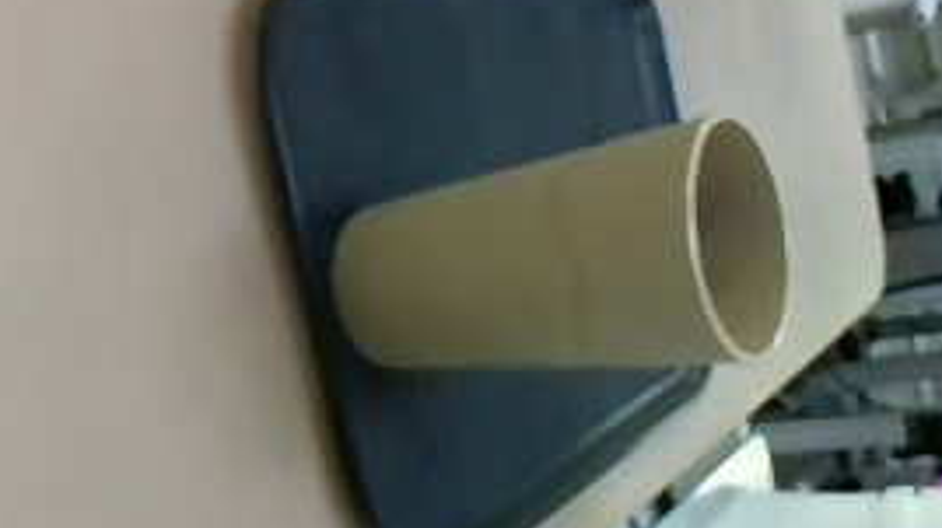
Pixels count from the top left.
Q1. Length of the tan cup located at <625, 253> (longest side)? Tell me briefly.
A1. The object referred to as the tan cup located at <625, 253> is roughly 17.0 cm long.

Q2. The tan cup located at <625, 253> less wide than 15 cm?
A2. Yes

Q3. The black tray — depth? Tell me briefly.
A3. In camera coordinates, the black tray has a depth of 54.4 cm.

